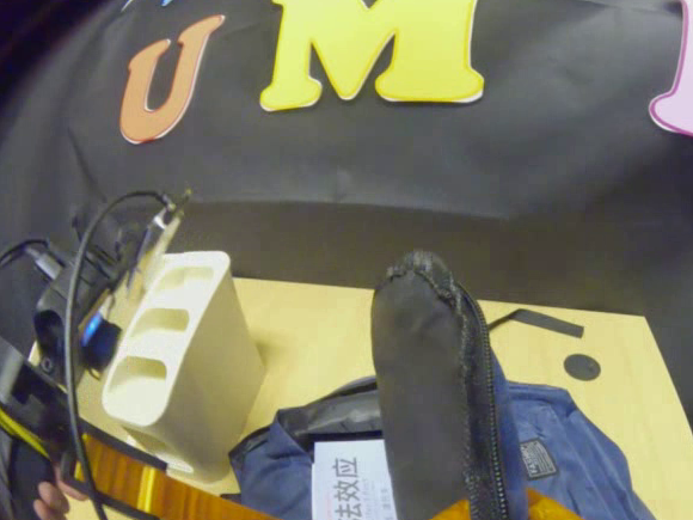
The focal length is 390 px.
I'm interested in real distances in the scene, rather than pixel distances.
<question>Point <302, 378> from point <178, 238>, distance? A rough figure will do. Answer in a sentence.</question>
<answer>Point <178, 238> lies at a distance from point <302, 378> of about 485 millimeters.</answer>
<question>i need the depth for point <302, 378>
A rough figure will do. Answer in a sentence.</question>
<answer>The distance from the camera to point <302, 378> is 549 millimeters.</answer>
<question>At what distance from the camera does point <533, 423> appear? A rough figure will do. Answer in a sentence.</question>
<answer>The camera is separated from point <533, 423> by 338 millimeters.</answer>
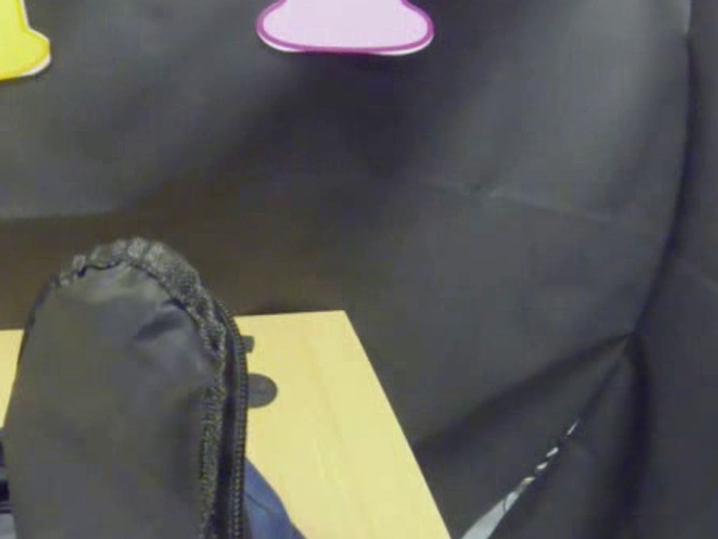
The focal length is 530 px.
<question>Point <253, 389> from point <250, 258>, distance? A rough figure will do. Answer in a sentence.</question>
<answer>Point <250, 258> lies at a distance from point <253, 389> of about 183 millimeters.</answer>
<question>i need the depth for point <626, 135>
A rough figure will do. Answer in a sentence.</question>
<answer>The distance from the camera to point <626, 135> is 616 millimeters.</answer>
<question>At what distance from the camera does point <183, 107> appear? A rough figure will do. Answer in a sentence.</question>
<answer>The camera is separated from point <183, 107> by 508 millimeters.</answer>
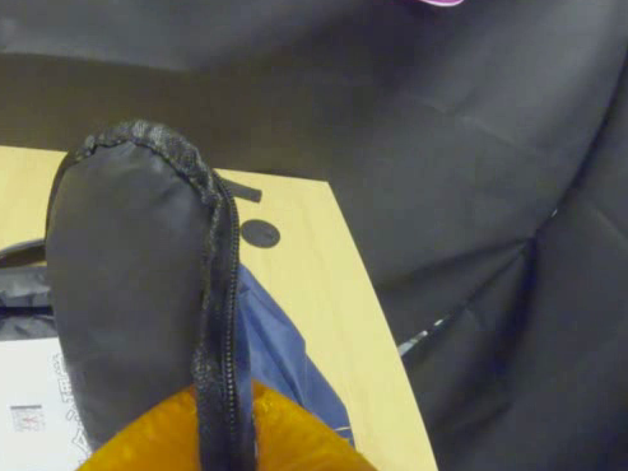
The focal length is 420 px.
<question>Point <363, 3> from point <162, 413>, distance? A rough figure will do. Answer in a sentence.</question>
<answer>Point <162, 413> lies at a distance from point <363, 3> of about 550 millimeters.</answer>
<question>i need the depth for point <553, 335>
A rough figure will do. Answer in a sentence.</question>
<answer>The distance from the camera to point <553, 335> is 737 millimeters.</answer>
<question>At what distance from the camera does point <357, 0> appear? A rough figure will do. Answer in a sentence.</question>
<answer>The camera is separated from point <357, 0> by 464 millimeters.</answer>
